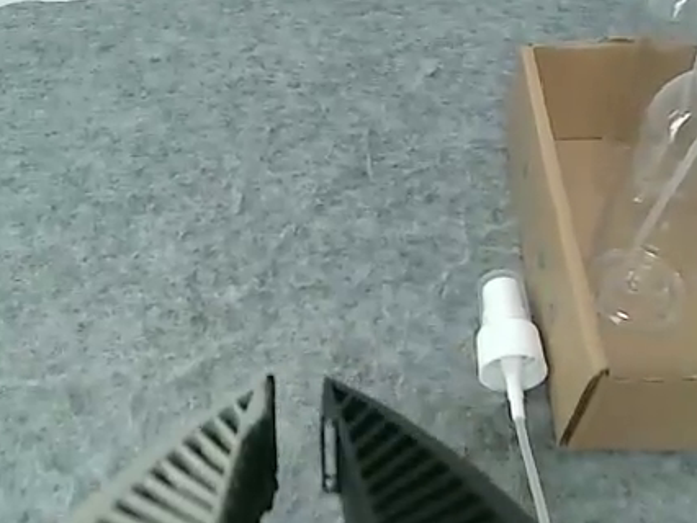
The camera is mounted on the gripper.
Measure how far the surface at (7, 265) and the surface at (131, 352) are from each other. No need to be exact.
About 8 centimetres.
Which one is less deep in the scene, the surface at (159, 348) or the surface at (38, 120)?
The surface at (159, 348).
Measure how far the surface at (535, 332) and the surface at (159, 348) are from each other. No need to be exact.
About 14 centimetres.
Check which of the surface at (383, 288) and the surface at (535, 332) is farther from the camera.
The surface at (383, 288).
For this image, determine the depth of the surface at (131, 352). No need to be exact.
About 28 centimetres.
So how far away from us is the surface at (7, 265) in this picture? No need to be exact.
About 31 centimetres.
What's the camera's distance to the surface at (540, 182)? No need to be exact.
About 27 centimetres.
